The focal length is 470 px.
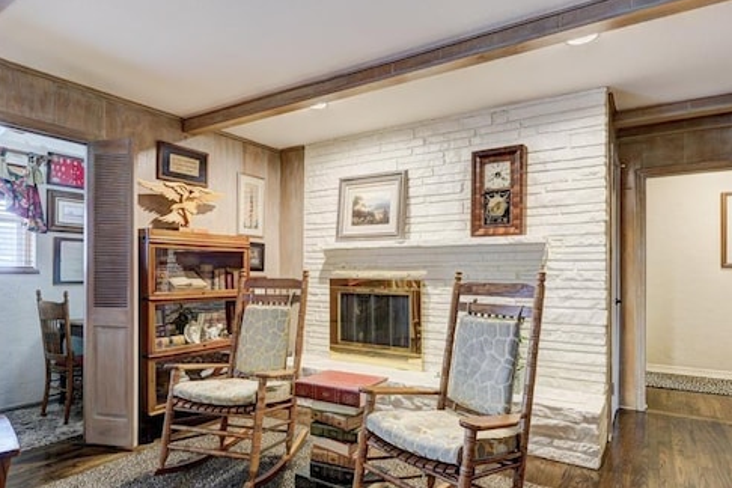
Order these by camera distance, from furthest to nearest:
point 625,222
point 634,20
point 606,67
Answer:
point 625,222
point 606,67
point 634,20

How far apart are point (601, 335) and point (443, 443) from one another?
1747 millimetres

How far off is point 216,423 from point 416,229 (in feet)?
7.00

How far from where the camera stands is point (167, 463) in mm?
2915

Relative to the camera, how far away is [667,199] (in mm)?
5366

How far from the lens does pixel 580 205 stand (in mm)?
3161

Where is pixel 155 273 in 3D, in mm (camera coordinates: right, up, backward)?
(-1504, -214, -3451)

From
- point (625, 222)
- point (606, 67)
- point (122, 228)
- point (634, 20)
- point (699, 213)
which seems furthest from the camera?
point (699, 213)

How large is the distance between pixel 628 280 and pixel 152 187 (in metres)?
3.84

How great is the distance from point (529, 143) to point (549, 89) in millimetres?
390

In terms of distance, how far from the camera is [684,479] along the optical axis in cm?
261

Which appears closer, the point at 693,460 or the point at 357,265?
the point at 693,460

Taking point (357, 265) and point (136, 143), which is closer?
point (136, 143)

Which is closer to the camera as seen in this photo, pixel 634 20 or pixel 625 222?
pixel 634 20

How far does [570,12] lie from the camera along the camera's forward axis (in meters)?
2.19

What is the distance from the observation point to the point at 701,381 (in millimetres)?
4872

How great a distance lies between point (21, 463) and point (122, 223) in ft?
5.26

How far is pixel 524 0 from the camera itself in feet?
7.04

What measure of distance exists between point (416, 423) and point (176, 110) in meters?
2.96

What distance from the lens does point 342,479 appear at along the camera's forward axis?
233cm

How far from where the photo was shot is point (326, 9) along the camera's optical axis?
227 centimetres

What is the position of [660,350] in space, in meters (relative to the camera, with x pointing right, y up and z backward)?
(3.43, -1.24, -5.36)

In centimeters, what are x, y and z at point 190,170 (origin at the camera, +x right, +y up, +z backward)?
(-142, 59, -391)
